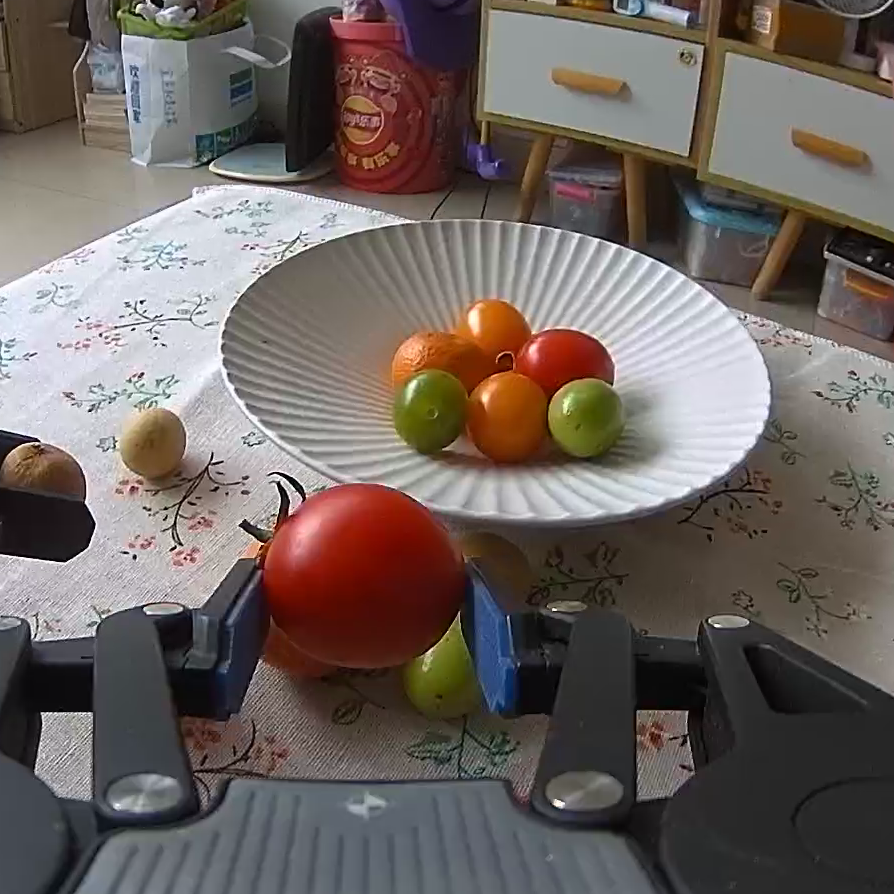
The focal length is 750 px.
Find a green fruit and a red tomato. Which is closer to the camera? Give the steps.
Green fruit: pixel (442, 674), depth ≈ 18.0 cm
Red tomato: pixel (365, 574), depth ≈ 12.1 cm
Depths: 12.1 < 18.0
Closer: red tomato
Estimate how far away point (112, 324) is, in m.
0.366
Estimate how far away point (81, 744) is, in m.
0.180
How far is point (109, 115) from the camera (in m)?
1.688
